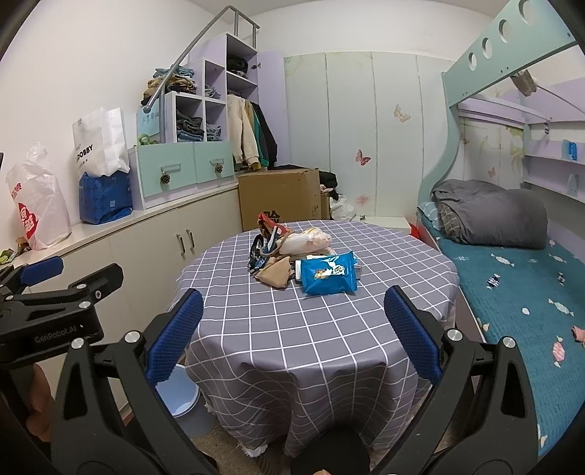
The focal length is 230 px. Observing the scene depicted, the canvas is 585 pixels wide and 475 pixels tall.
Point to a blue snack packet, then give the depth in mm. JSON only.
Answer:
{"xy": [328, 273], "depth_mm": 358}

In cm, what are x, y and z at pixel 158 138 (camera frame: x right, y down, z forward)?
(-73.8, -47.6, 99.9)

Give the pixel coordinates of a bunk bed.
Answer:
(512, 278)

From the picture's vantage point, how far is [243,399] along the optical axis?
0.792 ft

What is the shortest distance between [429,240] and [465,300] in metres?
0.772

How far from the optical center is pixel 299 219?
4.322ft

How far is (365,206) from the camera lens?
73.24 inches

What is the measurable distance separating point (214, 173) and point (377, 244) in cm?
110.4

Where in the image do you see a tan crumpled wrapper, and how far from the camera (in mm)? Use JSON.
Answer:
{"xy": [276, 272], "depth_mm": 383}

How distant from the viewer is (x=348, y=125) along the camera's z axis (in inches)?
66.61

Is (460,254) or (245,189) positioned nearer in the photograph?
(460,254)

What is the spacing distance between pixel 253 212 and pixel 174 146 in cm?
63.0

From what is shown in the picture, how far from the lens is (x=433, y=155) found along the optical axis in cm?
152.3

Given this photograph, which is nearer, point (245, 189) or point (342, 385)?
point (342, 385)

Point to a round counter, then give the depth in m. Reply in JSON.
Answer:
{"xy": [292, 329], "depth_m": 0.279}

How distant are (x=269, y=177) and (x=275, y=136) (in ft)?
2.372

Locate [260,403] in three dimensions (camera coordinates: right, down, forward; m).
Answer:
(-0.049, 0.257, 0.247)

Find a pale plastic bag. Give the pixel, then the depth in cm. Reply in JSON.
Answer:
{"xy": [305, 240], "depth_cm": 42.7}

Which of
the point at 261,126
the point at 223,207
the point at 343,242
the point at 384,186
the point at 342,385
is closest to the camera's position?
the point at 342,385

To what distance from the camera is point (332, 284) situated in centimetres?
34.9

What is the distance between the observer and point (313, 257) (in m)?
0.414

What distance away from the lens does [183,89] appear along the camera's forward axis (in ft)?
3.288
